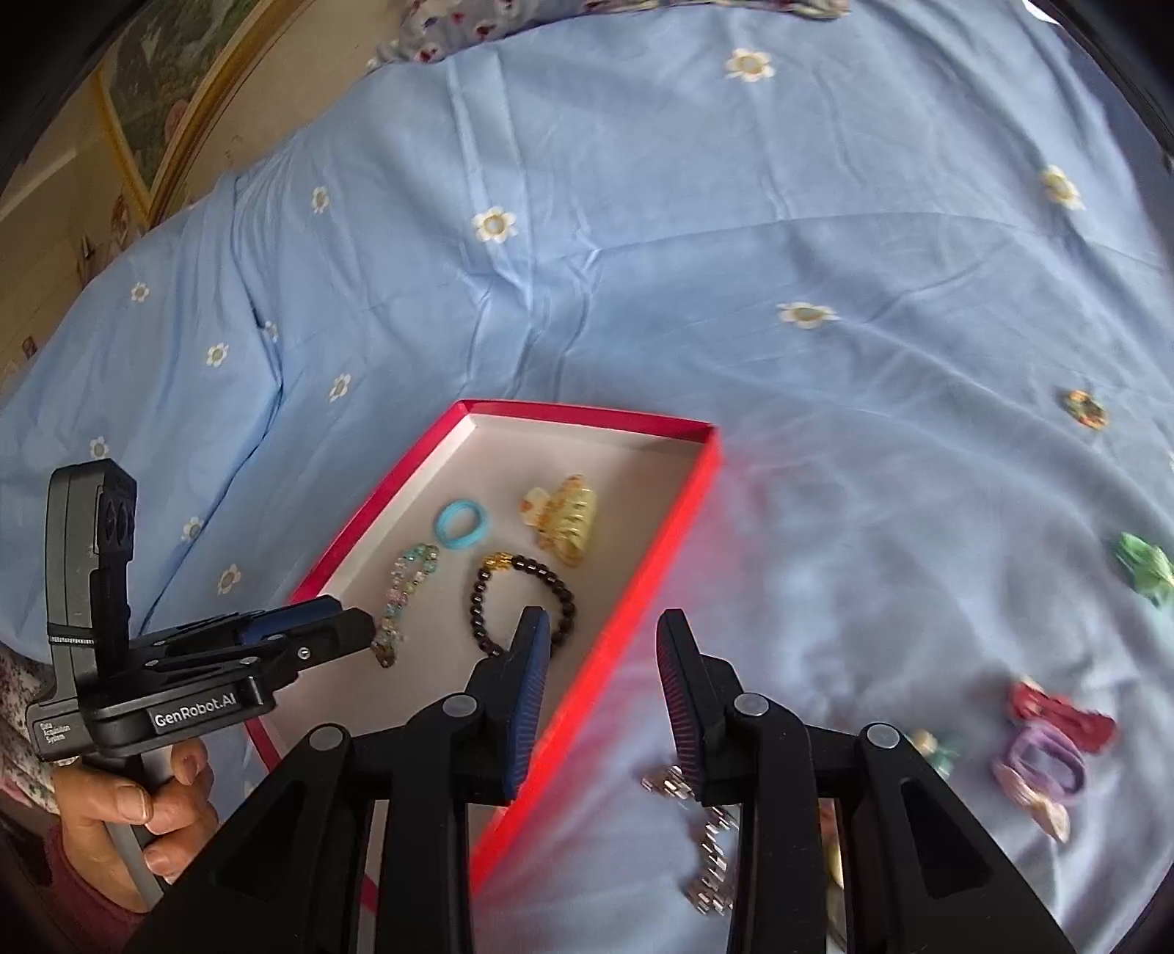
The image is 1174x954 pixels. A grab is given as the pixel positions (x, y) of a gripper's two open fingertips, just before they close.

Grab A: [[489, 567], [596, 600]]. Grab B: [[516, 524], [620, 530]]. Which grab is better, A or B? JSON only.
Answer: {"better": "B", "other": "misses"}

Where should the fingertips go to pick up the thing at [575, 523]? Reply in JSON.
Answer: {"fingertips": [[520, 550], [616, 494]]}

